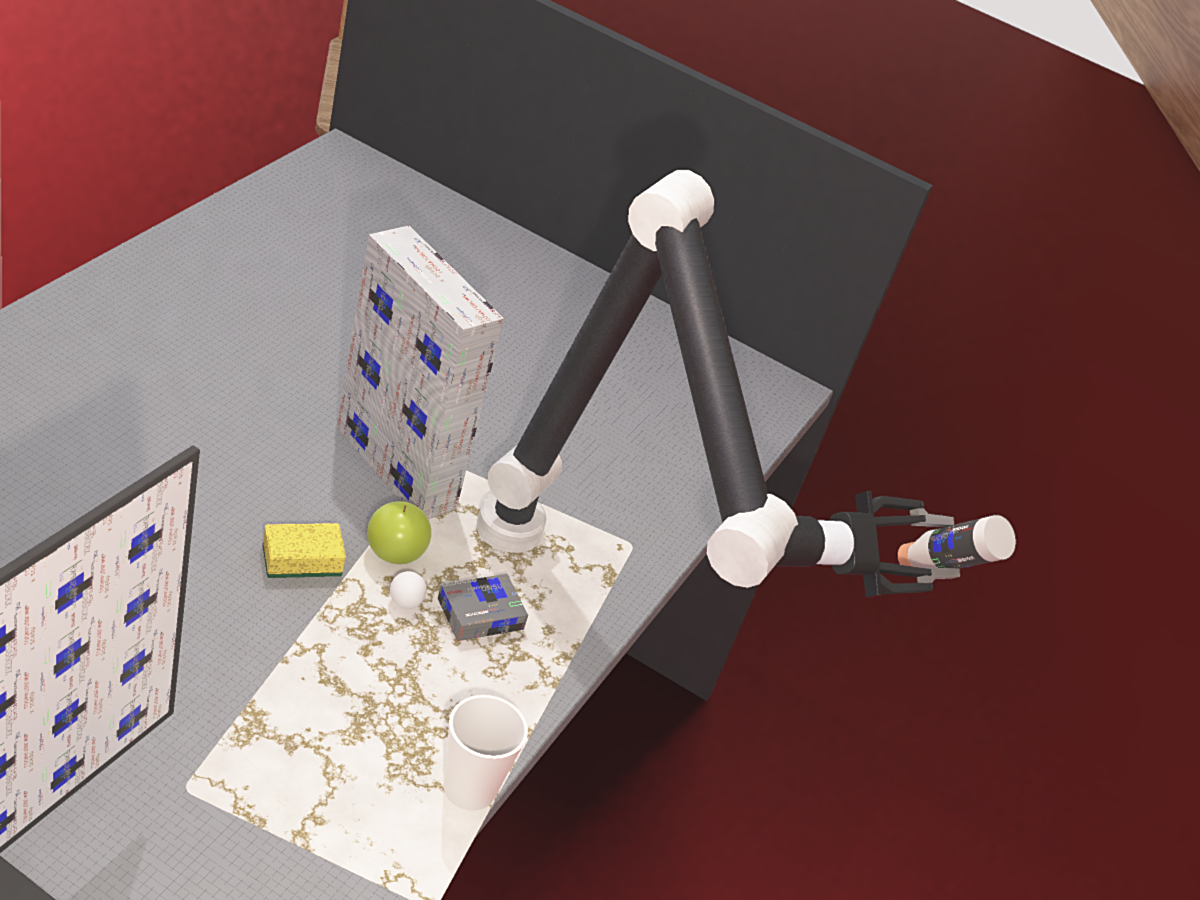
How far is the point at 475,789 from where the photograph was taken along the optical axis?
5.340 feet

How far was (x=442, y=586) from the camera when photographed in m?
1.85

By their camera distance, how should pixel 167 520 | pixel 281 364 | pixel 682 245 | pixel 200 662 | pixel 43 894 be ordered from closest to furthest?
pixel 167 520 < pixel 43 894 < pixel 682 245 < pixel 200 662 < pixel 281 364

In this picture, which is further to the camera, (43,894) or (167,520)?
(43,894)

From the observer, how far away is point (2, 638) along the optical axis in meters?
1.21

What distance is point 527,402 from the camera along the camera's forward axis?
219.6 centimetres

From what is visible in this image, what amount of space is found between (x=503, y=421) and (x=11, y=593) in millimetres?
1026

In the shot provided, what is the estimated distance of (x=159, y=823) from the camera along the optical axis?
1.56 m

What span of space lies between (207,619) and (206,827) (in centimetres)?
27.7

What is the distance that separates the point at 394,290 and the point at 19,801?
747 mm

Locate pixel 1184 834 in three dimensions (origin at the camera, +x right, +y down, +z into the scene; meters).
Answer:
(1.071, 0.705, 2.884)

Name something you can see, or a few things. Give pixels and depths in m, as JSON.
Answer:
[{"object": "sponge", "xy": [303, 550], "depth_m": 1.835}, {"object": "box", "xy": [416, 370], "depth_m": 1.871}]

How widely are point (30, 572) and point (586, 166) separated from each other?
1392 millimetres

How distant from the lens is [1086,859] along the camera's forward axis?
2.78 m

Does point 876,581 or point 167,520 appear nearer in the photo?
point 167,520

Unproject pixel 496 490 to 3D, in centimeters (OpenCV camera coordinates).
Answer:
(-12.6, 4.9, 191.9)

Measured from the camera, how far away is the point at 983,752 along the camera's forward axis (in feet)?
9.57

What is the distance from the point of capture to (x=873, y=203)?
2.21 m
